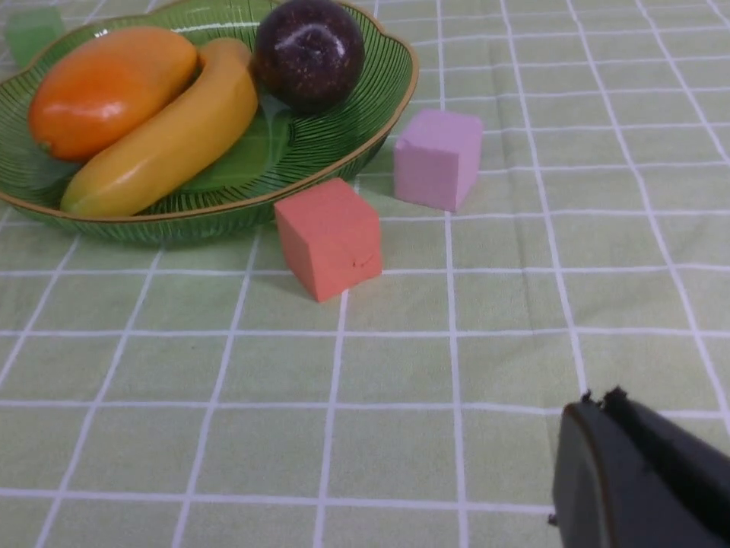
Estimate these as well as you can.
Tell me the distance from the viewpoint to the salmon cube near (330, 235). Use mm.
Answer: About 290 mm
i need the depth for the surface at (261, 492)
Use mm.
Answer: About 241 mm
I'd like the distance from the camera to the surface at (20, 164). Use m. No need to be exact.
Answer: About 0.37 m
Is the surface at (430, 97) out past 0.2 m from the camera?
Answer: Yes
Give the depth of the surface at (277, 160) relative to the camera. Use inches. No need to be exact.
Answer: About 16 in
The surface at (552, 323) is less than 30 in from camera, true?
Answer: Yes
